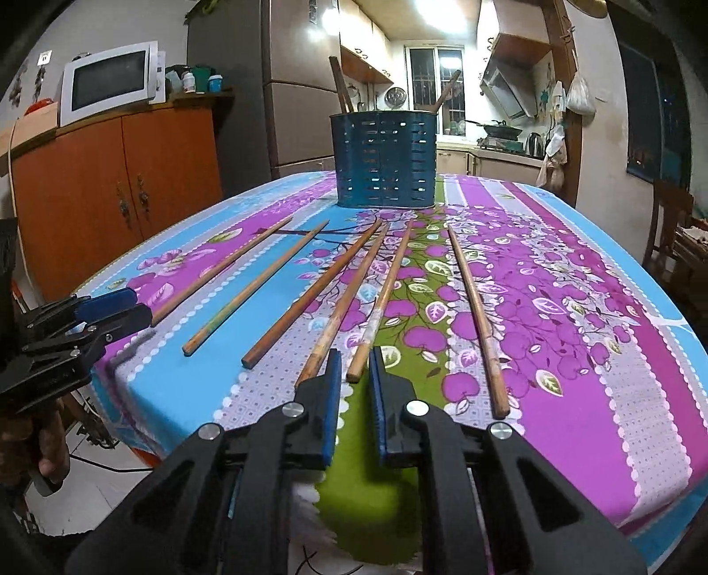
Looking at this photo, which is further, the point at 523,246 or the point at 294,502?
the point at 523,246

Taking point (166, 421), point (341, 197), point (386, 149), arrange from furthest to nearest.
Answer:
point (341, 197), point (386, 149), point (166, 421)

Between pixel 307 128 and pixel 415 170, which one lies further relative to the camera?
pixel 307 128

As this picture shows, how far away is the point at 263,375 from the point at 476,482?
11.0 cm

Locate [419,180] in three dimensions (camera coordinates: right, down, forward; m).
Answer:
(0.087, -0.153, 0.344)

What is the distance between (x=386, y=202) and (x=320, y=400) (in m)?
0.332

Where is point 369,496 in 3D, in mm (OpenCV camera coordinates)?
(5, 73, 76)

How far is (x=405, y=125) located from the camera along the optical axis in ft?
0.983

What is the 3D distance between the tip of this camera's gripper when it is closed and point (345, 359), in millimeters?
11

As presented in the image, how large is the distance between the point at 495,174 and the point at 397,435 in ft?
5.850

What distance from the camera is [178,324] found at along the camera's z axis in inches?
6.66

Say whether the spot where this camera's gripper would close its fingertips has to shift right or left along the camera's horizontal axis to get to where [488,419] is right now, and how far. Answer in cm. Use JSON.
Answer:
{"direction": "right", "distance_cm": 5.7}

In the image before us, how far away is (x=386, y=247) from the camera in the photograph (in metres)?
0.255

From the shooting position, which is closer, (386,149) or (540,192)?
(386,149)

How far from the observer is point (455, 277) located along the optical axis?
0.660 ft

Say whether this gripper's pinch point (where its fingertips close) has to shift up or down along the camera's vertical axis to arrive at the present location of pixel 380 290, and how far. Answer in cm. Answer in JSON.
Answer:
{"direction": "up", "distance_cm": 3.8}

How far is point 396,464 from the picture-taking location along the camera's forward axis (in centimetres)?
6.6

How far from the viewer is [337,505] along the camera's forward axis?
0.244 ft

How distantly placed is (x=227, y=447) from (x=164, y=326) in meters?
0.152

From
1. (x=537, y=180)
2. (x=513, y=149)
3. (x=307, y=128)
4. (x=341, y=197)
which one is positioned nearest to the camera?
(x=341, y=197)

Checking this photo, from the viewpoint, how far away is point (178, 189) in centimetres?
77.9

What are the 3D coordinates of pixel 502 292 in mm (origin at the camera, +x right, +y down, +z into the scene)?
(108, 0, 179)

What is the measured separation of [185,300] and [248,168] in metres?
0.984

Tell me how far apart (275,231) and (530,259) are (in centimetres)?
28.7

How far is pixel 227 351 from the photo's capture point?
0.477 ft

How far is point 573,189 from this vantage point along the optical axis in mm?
1052

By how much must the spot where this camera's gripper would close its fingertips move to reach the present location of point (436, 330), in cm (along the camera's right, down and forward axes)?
(4.6, -1.4, 2.3)
